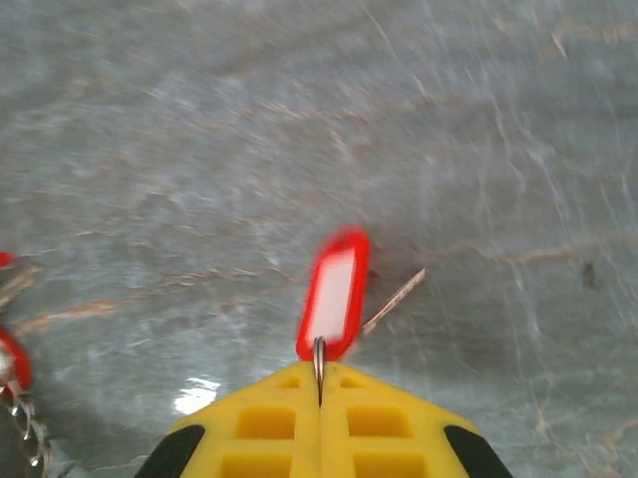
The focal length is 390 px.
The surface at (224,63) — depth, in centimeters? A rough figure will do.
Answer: 15 centimeters.
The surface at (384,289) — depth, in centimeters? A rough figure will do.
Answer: 13 centimeters.
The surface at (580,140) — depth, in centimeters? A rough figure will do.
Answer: 12 centimeters.
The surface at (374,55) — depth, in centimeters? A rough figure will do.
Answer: 14 centimeters.
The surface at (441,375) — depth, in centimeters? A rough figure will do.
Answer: 13 centimeters.
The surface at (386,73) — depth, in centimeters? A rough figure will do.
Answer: 14 centimeters.
